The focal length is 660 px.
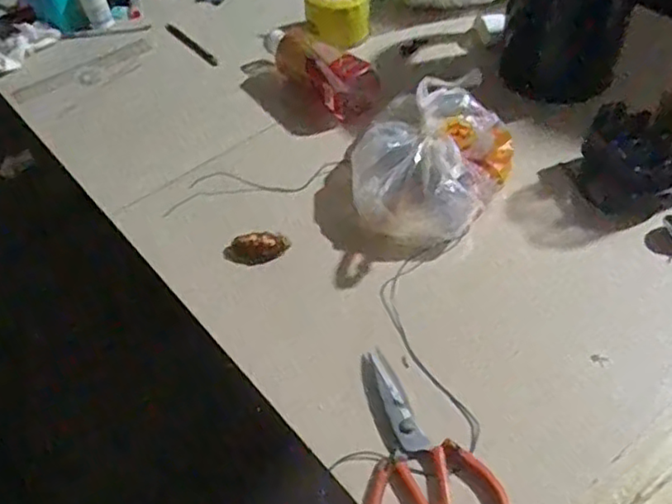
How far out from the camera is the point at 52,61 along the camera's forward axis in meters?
0.950

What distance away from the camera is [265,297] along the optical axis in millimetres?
667

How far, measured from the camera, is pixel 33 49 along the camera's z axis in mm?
958

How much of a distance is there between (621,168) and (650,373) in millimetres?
228

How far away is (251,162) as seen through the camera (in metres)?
0.779

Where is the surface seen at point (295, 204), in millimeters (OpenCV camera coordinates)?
(-46, -53, 740)

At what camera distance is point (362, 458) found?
1.781 feet

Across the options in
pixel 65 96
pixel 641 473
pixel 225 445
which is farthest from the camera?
pixel 65 96

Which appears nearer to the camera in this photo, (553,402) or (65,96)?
(553,402)

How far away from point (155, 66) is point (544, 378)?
2.268 ft

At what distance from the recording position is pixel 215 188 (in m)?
0.757

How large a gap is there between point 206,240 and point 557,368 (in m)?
0.381

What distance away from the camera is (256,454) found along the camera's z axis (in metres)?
0.576

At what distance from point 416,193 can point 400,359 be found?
0.175 m

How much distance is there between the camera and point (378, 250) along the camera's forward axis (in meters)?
0.682

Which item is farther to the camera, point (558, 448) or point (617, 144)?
point (617, 144)

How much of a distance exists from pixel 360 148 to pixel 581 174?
0.801ft

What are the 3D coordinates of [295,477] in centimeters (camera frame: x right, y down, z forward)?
(-3.4, 18.9, 55.1)

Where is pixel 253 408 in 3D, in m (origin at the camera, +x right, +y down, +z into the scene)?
(-0.075, 0.142, 0.595)

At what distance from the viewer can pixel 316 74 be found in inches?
32.37

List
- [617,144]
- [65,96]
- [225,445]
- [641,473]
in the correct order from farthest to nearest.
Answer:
[65,96]
[617,144]
[225,445]
[641,473]

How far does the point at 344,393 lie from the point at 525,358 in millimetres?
167

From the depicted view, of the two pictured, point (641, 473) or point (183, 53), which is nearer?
point (641, 473)
